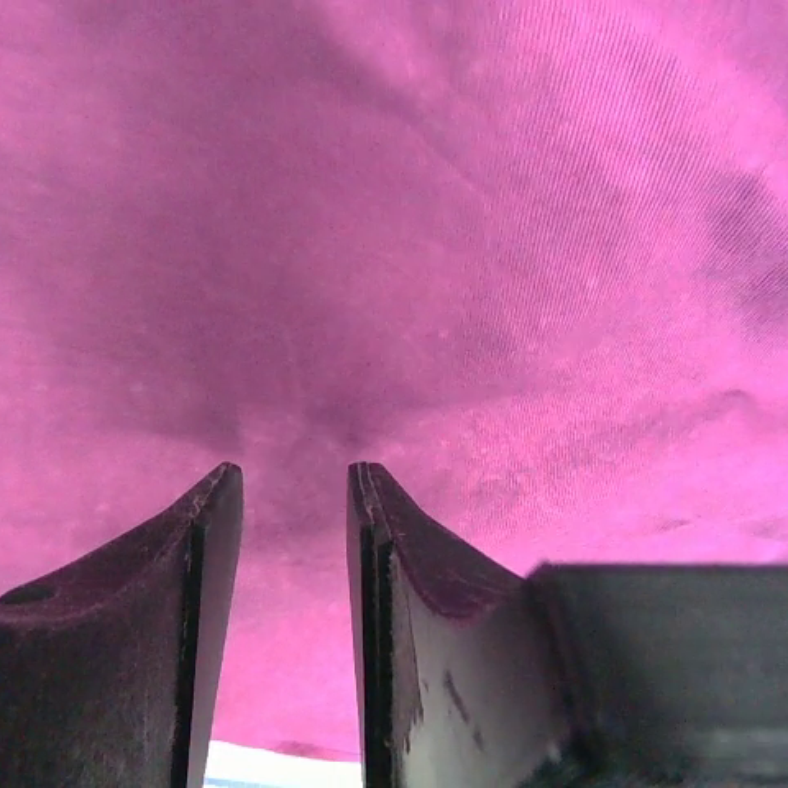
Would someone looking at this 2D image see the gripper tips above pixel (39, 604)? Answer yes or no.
Yes.
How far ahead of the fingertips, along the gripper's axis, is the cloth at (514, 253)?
18 millimetres forward.
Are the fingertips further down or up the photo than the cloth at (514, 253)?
Down.
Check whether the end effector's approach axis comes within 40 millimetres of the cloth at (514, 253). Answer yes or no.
No
